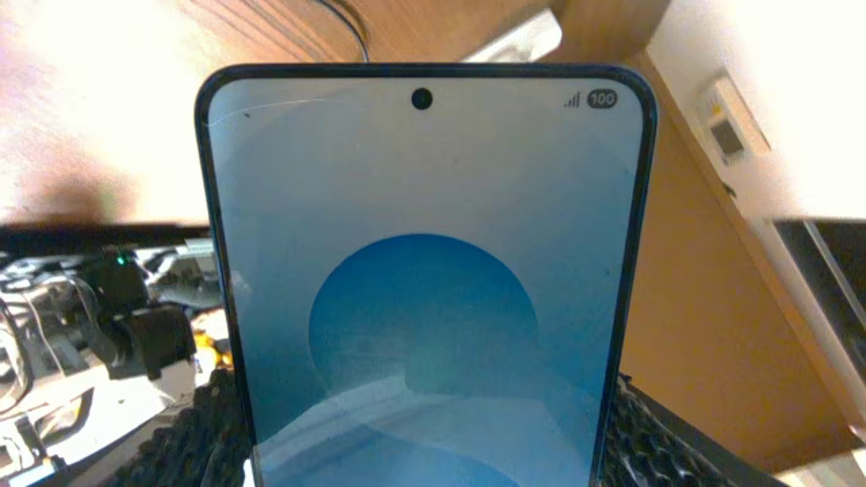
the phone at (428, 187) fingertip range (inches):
1.9
